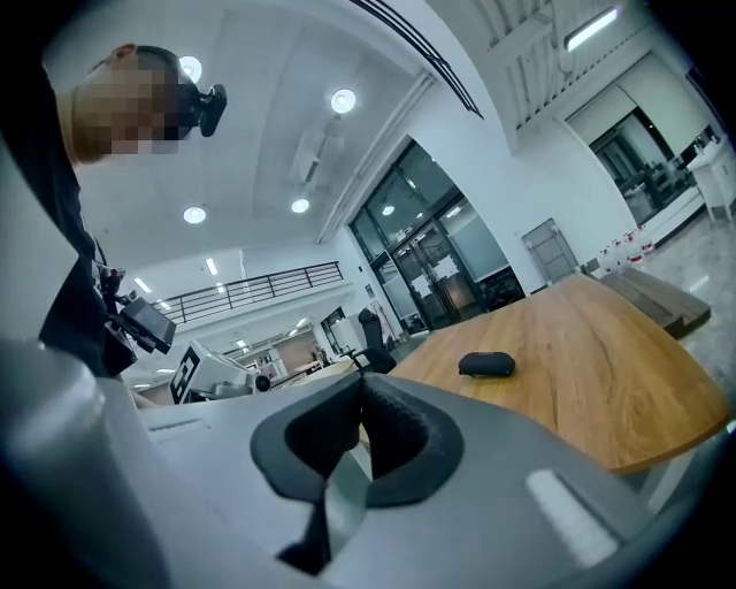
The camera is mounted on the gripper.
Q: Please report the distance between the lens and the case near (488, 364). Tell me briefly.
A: Roughly 0.37 m.
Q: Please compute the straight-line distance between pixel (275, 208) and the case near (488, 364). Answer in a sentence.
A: I'd say 5.25 m.
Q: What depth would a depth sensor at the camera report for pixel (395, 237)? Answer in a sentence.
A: It's about 4.43 m away.
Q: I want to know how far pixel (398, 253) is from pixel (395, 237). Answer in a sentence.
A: The distance is about 0.43 m.
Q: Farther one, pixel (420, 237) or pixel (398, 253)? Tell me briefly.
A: pixel (398, 253)
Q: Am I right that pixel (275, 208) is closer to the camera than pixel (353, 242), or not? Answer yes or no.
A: yes
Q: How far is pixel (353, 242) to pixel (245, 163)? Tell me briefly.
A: Just about 3.48 m.
